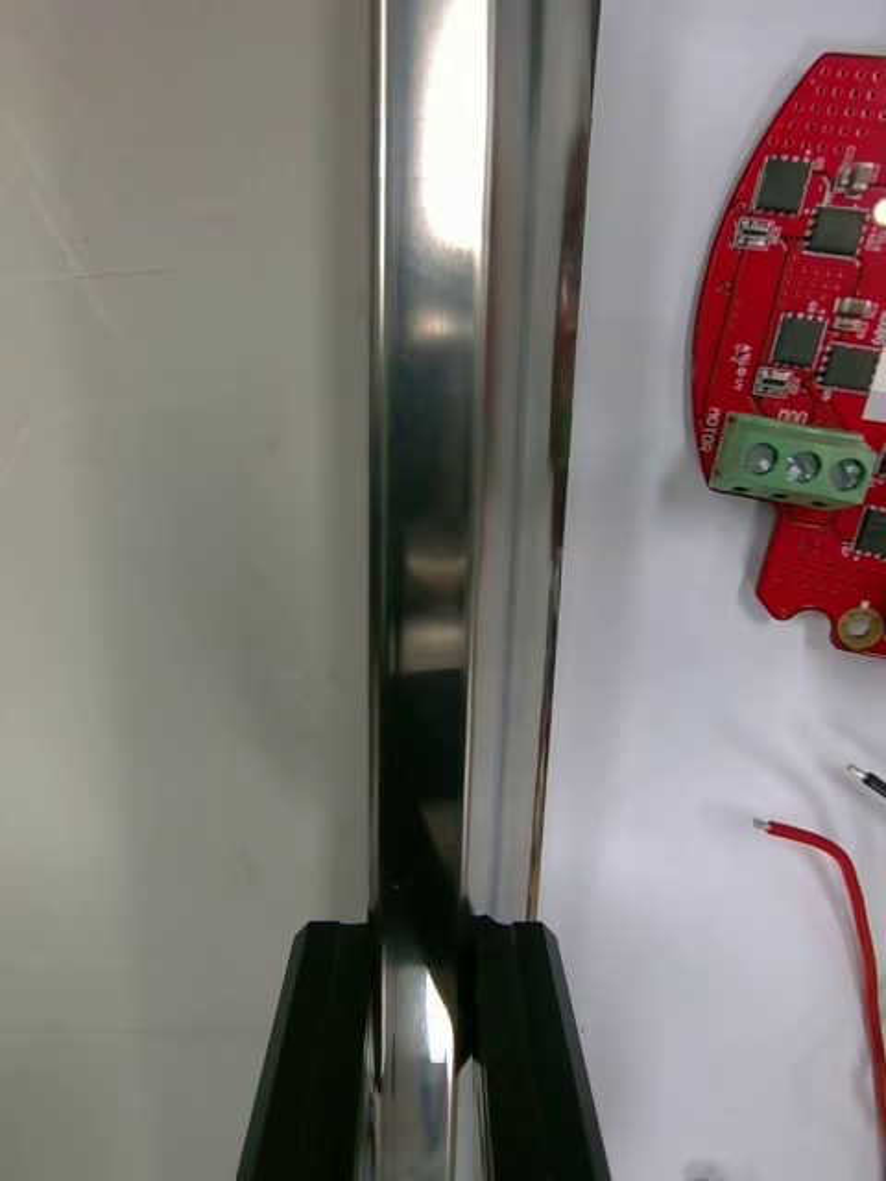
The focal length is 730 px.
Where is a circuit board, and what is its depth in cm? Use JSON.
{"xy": [813, 371], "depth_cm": 9.6}
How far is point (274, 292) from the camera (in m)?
0.099
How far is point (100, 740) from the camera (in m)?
0.120
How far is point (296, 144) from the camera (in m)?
0.094
